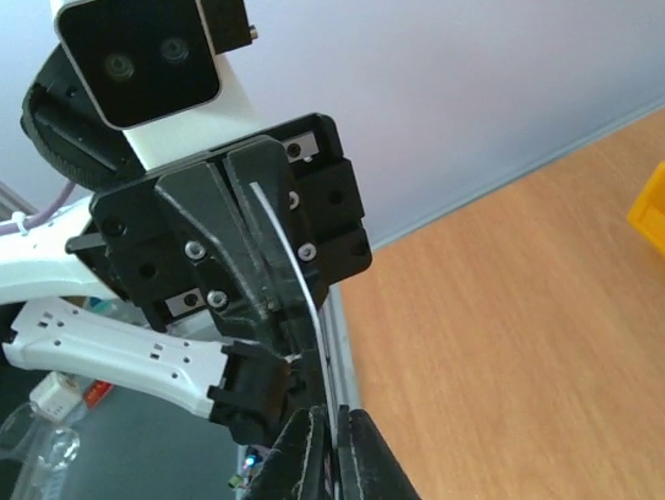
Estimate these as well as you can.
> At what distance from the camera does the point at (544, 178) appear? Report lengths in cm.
about 64 cm
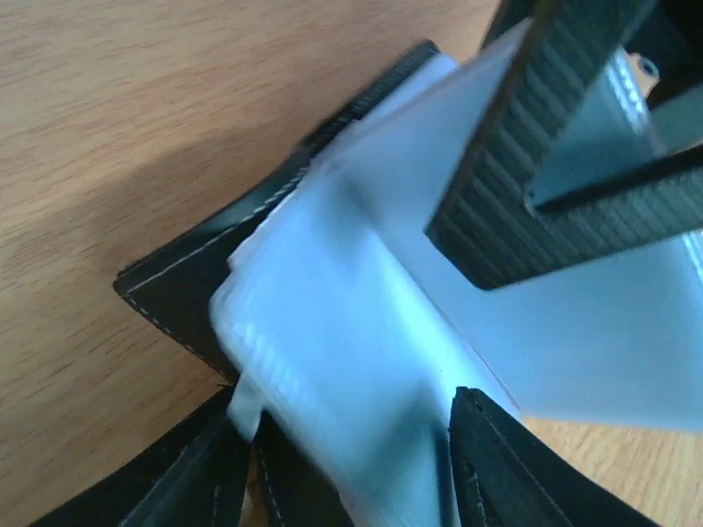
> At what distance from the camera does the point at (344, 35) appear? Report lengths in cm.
about 15 cm
